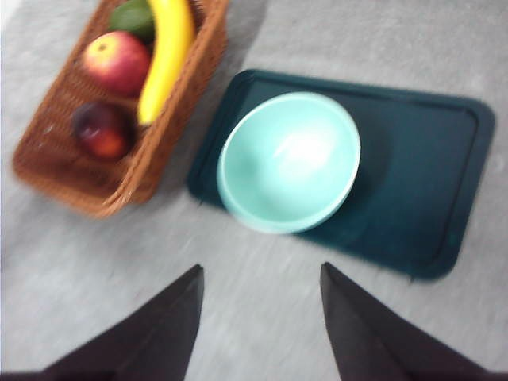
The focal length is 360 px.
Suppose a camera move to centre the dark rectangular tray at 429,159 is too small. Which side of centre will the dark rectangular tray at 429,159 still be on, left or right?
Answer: right
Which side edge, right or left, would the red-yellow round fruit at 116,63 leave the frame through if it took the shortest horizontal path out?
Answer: left
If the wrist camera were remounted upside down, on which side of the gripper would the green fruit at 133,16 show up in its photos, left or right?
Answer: right
